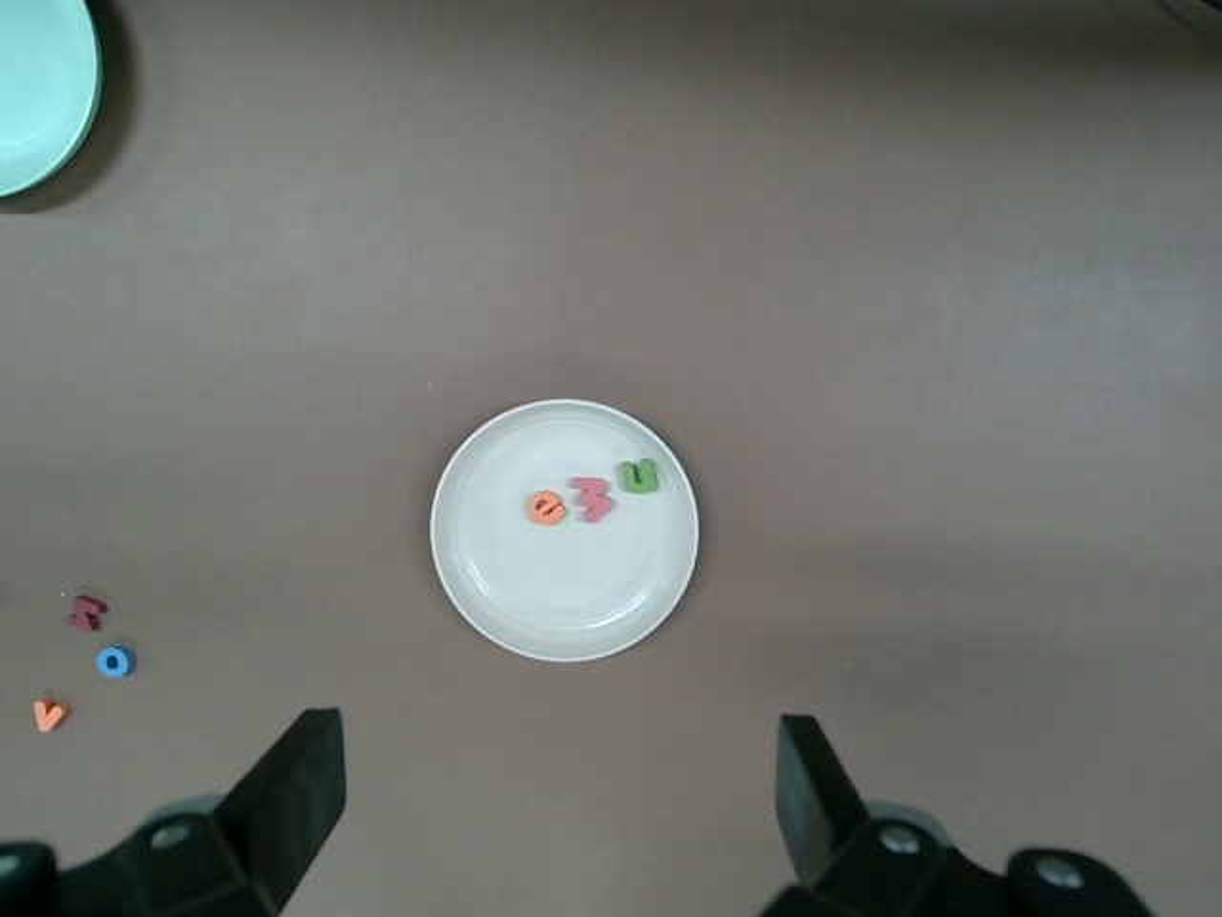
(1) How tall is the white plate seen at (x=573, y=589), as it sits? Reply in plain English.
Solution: Its top is 1.6 centimeters up.
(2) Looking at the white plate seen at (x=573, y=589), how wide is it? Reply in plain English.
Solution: Best guess: 19.9 centimeters.
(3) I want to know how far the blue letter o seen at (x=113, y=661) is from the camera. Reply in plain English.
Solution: Roughly 59.2 centimeters.
